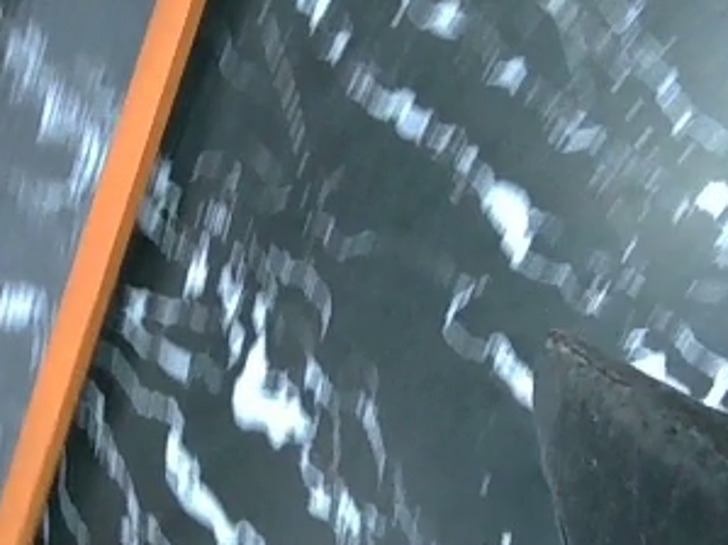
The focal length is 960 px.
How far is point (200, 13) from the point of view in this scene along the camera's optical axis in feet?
1.34

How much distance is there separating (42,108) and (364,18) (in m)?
0.17

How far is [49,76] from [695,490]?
0.40 meters

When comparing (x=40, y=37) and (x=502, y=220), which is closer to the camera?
(x=502, y=220)

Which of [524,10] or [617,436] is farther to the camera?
[524,10]

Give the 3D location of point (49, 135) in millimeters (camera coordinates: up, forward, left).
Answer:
(65, 437, 149)

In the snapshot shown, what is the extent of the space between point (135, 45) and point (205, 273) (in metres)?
0.11

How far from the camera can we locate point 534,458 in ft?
1.17

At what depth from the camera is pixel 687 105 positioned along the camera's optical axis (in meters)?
0.34

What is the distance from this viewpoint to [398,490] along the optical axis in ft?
1.24

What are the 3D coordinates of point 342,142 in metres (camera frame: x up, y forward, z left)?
(0.053, 0.384, 0.009)

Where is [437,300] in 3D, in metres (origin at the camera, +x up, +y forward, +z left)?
(-0.010, 0.370, -0.027)

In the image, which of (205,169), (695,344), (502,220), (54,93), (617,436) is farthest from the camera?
(54,93)

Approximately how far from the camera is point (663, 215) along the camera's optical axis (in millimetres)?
339

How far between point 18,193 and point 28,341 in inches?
2.82

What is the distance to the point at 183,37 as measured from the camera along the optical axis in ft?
1.27

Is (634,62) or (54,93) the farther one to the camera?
(54,93)

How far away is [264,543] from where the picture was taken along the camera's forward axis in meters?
0.40

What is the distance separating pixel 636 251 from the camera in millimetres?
343

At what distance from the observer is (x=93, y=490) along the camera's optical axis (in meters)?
0.43

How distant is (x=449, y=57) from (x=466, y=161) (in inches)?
1.61

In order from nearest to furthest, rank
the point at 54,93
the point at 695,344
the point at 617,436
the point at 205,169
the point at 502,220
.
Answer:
1. the point at 617,436
2. the point at 695,344
3. the point at 502,220
4. the point at 205,169
5. the point at 54,93

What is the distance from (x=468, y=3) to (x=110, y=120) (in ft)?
0.56
